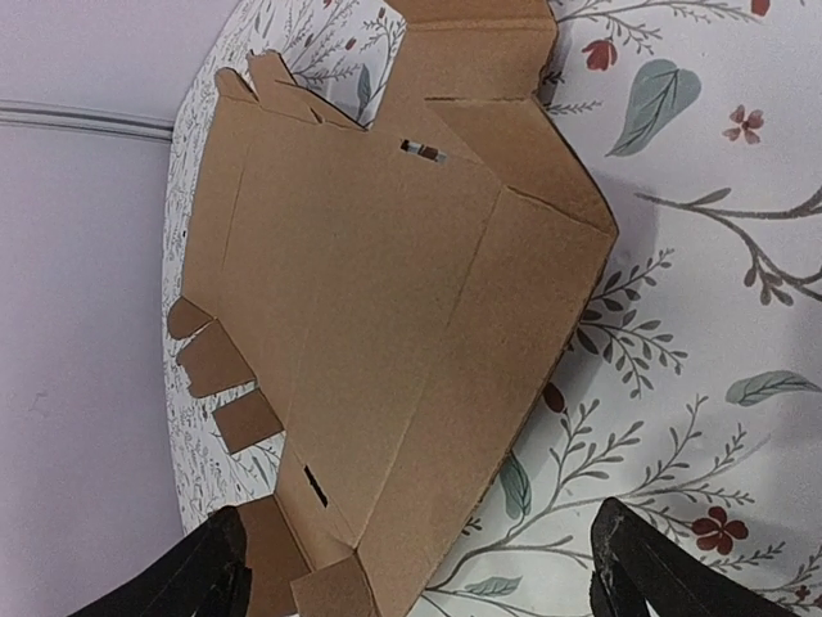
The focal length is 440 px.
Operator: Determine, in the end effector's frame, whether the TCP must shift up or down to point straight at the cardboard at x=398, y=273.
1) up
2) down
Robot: 1
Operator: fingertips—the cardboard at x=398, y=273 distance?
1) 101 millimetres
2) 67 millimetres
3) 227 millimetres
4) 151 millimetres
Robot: 1
